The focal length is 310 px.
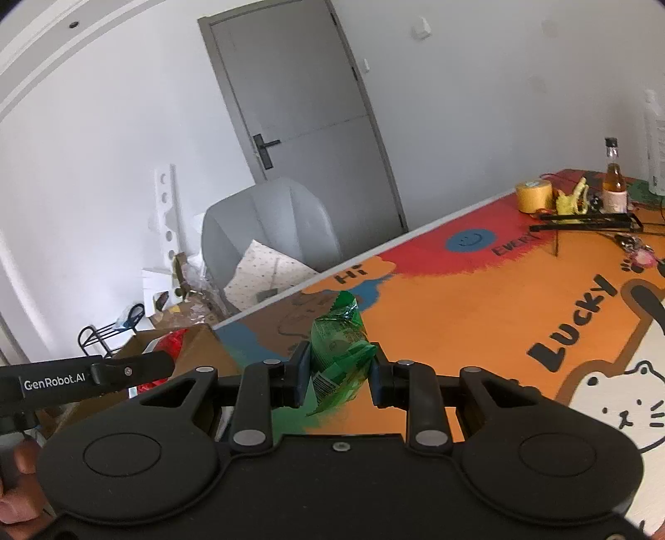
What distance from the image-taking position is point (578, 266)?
1.098 ft

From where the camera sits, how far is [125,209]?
1.579 m

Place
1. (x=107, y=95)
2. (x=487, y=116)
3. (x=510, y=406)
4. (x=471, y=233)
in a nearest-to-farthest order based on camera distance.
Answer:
(x=510, y=406), (x=471, y=233), (x=487, y=116), (x=107, y=95)

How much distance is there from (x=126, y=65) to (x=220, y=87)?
696mm

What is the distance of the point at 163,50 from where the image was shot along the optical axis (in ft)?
4.318

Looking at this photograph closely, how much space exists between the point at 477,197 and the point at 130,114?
6.609 feet

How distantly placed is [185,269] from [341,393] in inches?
69.27

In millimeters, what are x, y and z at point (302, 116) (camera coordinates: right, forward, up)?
(-238, 1741, 974)

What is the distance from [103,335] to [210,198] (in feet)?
4.299

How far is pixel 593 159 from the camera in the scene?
0.627 m

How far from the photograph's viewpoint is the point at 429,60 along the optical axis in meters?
1.090

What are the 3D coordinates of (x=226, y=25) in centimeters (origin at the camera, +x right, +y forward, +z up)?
(-72.0, 138.0, 155.7)

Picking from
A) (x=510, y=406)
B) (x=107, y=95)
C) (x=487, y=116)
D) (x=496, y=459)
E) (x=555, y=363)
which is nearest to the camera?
(x=496, y=459)

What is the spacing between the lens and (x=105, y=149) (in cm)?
141.1

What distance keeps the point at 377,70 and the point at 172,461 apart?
6.305 ft

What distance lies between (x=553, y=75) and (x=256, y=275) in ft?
3.796

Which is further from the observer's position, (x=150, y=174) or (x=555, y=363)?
(x=150, y=174)

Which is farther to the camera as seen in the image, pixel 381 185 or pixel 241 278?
pixel 381 185

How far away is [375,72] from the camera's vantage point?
1.544 metres

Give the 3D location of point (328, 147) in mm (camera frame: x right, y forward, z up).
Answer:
(-84, 1854, 804)

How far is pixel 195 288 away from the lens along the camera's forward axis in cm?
165.0

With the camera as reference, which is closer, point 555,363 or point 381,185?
point 555,363

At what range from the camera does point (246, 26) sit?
142.2 cm
